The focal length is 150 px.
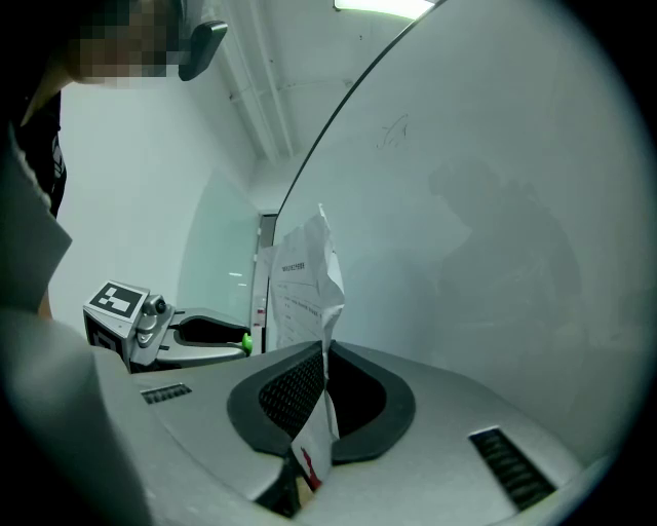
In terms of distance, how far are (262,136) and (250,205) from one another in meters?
1.039

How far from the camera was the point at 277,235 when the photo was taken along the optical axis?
65.2 centimetres

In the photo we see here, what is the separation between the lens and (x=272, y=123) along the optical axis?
165.6 cm

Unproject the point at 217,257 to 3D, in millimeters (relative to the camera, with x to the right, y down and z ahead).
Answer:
(-978, -27, 1192)

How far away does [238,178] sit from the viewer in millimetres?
1681

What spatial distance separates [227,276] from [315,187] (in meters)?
1.368

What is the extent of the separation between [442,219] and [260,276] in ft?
6.083

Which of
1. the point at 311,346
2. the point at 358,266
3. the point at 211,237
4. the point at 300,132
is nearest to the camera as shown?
the point at 311,346

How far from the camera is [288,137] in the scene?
1810 millimetres

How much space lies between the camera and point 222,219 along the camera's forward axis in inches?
48.98

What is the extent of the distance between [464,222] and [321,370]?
13.7cm

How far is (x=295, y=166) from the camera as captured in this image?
2.021 metres

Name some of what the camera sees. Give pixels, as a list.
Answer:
- paper (303, 276)
- whiteboard (494, 204)

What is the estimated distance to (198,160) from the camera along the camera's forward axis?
101.5 centimetres

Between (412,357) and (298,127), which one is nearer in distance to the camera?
(412,357)

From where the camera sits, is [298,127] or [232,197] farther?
[298,127]

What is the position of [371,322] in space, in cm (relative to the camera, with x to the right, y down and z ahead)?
(4.0, 5.8, 13.8)

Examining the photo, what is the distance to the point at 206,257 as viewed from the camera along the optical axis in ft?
3.582
